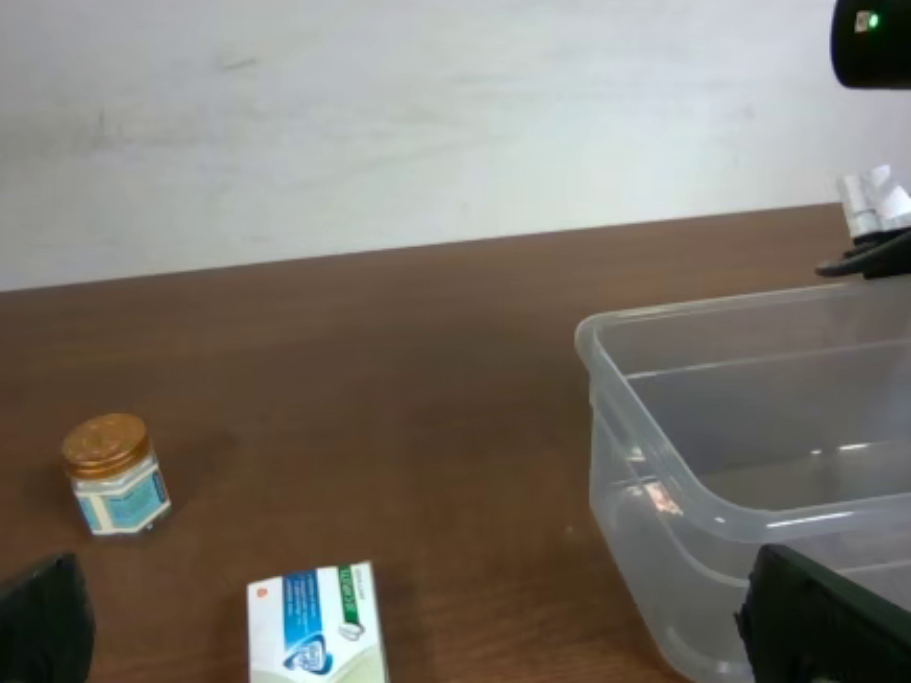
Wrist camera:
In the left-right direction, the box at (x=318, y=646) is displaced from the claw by 0.039 m to the left.
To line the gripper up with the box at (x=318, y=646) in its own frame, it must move 0.136 m down.
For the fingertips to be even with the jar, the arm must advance 0.188 m.
